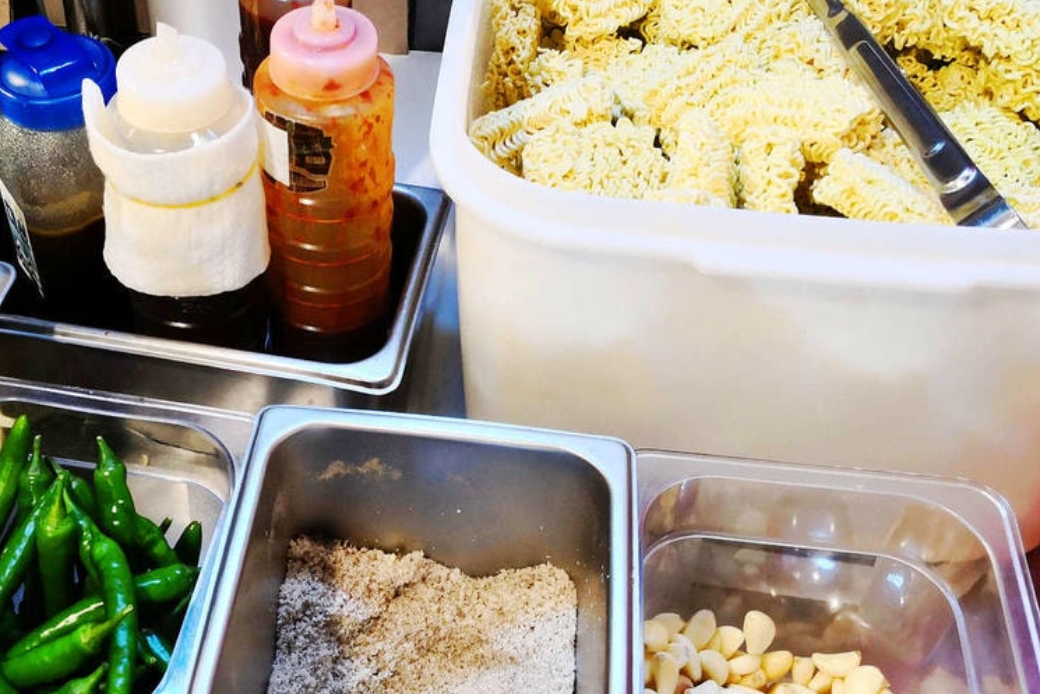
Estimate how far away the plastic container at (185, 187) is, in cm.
72.1
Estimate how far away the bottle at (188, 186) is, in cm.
72.1
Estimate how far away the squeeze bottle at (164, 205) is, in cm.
72.1
